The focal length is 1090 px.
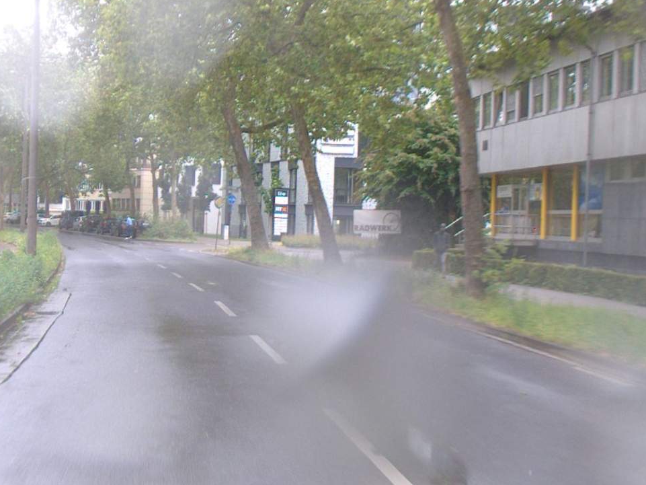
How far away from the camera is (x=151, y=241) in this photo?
249 ft

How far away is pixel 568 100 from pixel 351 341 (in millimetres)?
28474

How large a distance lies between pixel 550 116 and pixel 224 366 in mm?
32324

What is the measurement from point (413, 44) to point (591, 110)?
372 inches

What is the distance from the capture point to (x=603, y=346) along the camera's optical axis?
13.5 meters

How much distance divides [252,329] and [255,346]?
209 centimetres

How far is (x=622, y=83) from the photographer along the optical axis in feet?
120

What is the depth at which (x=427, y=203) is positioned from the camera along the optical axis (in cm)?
5777

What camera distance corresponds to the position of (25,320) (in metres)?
16.8

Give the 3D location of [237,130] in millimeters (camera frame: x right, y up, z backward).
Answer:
(-3727, 4667, -47147)

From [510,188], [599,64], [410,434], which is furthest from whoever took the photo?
[510,188]

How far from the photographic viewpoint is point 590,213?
3855 centimetres

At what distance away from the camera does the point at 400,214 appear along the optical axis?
58.1 meters

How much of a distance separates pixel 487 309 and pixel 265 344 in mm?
5829

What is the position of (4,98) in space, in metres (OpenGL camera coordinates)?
(-20.91, 9.01, -69.65)

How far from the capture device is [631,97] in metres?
35.8

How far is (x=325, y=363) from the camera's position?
12.2 m

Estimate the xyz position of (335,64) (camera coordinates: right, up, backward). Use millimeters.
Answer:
(367, 5021, -32107)

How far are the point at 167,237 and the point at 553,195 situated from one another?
37509mm

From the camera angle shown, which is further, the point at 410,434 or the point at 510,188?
the point at 510,188

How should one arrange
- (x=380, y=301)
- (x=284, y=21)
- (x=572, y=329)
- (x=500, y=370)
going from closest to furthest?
(x=500, y=370) < (x=572, y=329) < (x=380, y=301) < (x=284, y=21)

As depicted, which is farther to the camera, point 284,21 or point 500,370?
point 284,21
